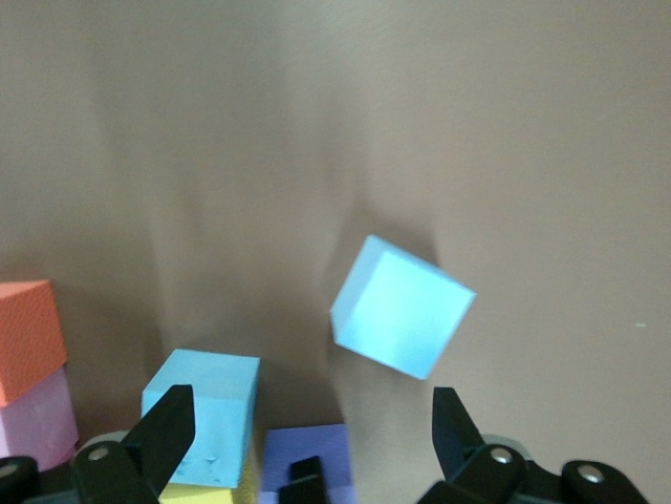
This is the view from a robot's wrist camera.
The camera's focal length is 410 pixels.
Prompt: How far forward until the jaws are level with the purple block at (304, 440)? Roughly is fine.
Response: approx. 5 in

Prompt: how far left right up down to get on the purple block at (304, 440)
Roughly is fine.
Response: left by 1 in, down by 3 in

